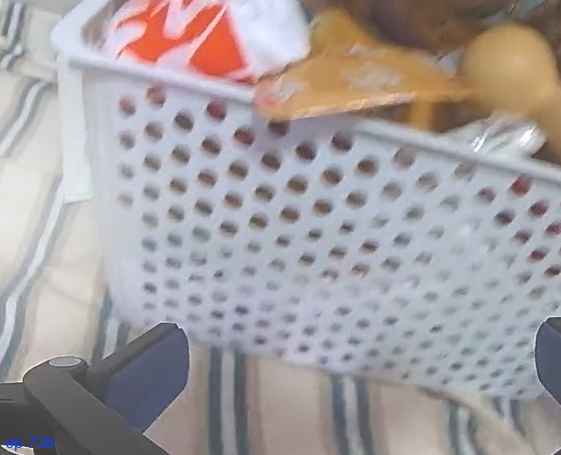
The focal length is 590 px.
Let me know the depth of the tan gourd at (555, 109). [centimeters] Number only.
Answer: 19.7
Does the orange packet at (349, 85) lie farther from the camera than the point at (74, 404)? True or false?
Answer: True.
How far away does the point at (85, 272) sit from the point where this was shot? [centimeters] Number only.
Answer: 32.4
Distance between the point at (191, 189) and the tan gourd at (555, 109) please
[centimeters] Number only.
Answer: 14.2
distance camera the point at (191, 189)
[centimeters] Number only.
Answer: 22.7
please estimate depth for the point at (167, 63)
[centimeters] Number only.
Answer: 19.5
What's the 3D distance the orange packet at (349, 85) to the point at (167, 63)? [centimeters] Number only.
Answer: 6.4
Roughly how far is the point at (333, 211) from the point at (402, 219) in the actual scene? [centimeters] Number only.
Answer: 2.6
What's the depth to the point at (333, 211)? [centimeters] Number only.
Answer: 22.2
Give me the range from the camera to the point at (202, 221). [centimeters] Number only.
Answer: 23.7
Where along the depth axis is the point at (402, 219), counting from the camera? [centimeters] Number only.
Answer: 21.9
